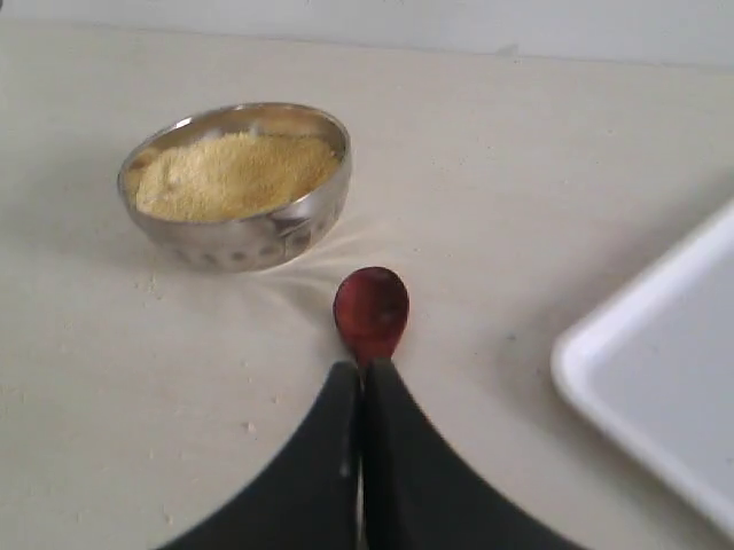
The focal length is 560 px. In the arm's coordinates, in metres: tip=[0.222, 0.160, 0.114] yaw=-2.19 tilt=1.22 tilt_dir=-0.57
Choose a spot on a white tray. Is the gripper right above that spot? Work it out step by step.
White tray: at (643, 367)
Where the gripper would land: below the picture
Error right in the picture ≈ 0.124 m
Error up in the picture ≈ 0.105 m
Picture right, in the arm's axes = (cos(yaw), sin(yaw)) = (cos(-2.19), sin(-2.19)) = (-0.580, -0.814)
Picture up, in the arm's axes = (-sin(yaw), cos(yaw)) = (0.814, -0.580)
Move = error right * picture right + error up * picture up = 0.124 * (-0.580, -0.814) + 0.105 * (0.814, -0.580) = (0.014, -0.162) m
Target = tip + move = (0.222, 0.160) + (0.014, -0.162) = (0.236, -0.002) m
Length of the move = sqrt(0.014^2 + (-0.162)^2) = 0.163 m
Lined up (within 0.02 m)? 0.163 >= 0.02, so no
